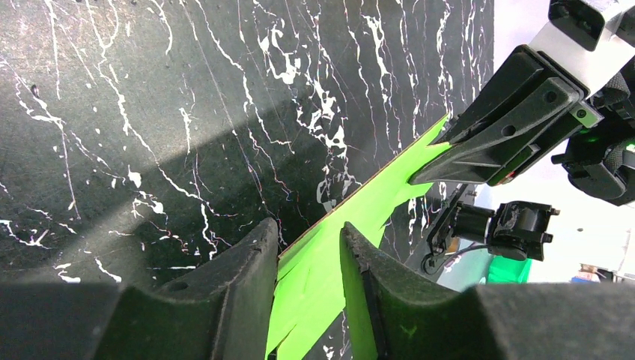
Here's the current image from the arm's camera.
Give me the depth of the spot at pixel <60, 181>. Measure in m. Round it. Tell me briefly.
The estimated depth of the spot at pixel <60, 181> from the camera is 0.15 meters.
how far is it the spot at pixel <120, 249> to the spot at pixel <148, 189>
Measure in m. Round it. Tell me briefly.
The distance from the spot at pixel <120, 249> to the spot at pixel <148, 189> is 0.04 meters.
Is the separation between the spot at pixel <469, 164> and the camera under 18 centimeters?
Nope.
